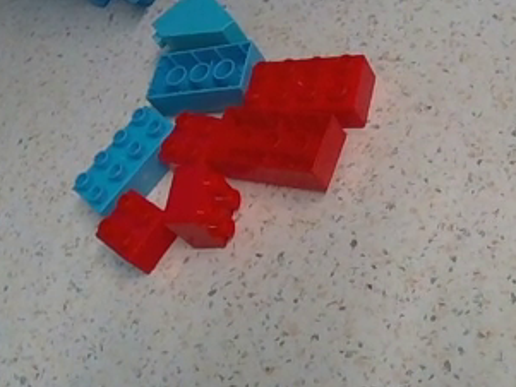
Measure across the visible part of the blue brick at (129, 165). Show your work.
Actual span ≈ 6.2 cm
Edge pixels: (92, 208), (168, 121)
Span in pixels = √((168 − 92)² + (208 − 121)²) = 116 px
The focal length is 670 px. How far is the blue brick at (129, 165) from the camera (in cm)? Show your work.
Distance from the camera = focal length × actual span / span in pixels = 670 × 6.2 / 116 = 35.8 cm
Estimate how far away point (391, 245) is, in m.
0.298
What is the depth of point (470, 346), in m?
0.263
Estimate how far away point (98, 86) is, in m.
0.445
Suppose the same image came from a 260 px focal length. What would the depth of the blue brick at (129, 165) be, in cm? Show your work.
Distance from the camera = focal length × actual span / span in pixels = 260 × 6.2 / 116 = 13.9 cm
